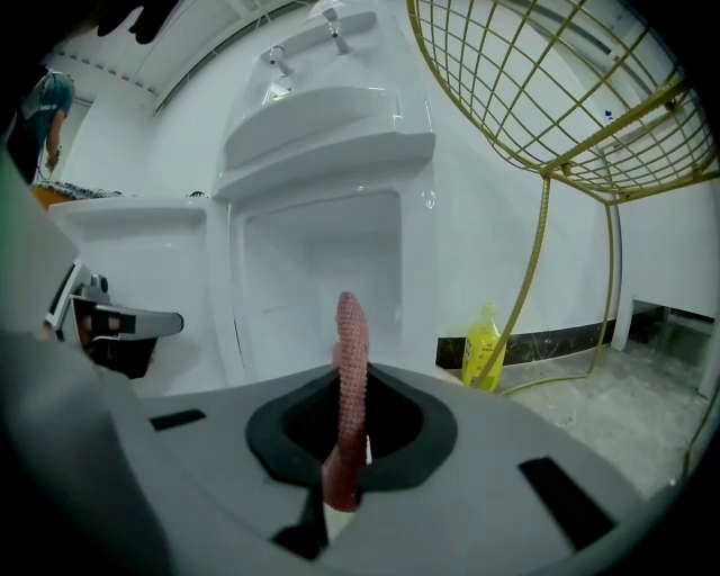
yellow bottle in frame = true
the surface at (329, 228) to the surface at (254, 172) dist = 19.0 cm
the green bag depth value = no green bag in view
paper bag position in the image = paper bag not found
